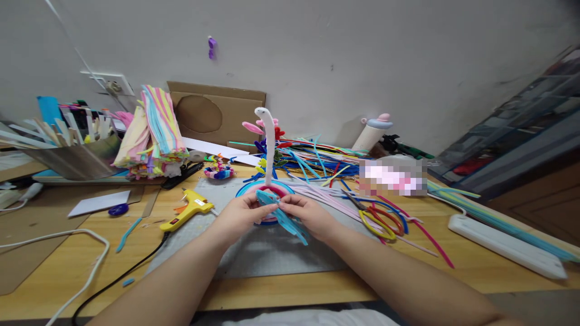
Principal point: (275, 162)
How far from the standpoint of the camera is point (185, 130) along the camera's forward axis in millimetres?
534

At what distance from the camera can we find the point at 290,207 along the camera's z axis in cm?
25.7

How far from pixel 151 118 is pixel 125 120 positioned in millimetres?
143

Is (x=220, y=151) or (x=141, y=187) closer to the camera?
(x=141, y=187)

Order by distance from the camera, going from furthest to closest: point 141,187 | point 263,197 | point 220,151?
point 220,151 → point 141,187 → point 263,197

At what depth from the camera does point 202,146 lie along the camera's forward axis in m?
0.539

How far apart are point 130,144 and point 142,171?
9.3 centimetres

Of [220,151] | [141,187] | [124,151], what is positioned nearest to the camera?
[124,151]

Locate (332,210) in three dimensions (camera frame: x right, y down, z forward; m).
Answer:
(0.150, 0.167, 0.377)

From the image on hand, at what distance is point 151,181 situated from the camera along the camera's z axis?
0.419 meters

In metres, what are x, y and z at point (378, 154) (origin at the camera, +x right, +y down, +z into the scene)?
(0.437, -0.044, 0.606)

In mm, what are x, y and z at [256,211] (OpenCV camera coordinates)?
(-31, 107, 236)

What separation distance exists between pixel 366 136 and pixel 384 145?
100 mm

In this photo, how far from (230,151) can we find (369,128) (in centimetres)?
54.8

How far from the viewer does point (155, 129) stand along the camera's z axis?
384mm

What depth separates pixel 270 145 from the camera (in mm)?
294

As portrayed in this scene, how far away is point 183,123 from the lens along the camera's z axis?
517 mm

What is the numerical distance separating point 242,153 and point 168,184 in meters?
0.263

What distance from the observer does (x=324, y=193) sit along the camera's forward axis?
0.415m

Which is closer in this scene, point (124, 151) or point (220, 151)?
point (124, 151)

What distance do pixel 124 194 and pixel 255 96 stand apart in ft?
1.707

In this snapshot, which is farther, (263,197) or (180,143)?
(180,143)

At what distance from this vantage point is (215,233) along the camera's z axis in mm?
202
